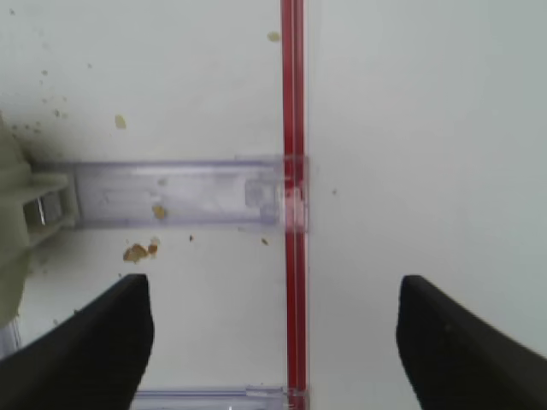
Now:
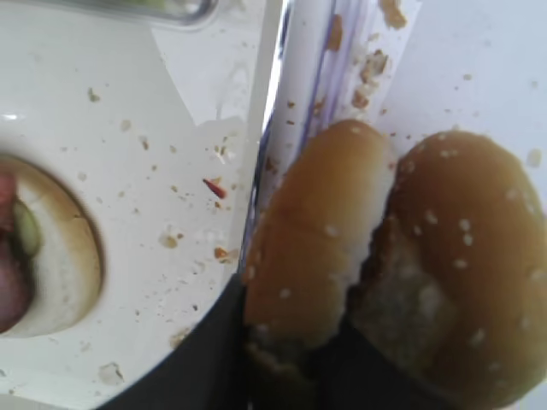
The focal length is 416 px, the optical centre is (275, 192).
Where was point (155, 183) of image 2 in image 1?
out of view
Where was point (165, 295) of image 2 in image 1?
out of view
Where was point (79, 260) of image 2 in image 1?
out of view
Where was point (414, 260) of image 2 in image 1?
out of view
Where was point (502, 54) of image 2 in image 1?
[58, 54]
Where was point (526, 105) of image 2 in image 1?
[93, 86]
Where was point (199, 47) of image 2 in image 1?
out of view
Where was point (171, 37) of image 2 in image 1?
out of view
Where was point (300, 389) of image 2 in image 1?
moved
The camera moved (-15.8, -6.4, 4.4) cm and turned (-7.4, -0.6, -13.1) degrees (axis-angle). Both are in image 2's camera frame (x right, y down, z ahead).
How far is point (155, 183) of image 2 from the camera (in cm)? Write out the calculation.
Same point in image 1: out of view, so can't triangulate
Estimated depth ≈ 17.3 cm
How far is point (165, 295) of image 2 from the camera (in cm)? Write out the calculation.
Same point in image 1: out of view, so can't triangulate
Estimated depth ≈ 19.4 cm
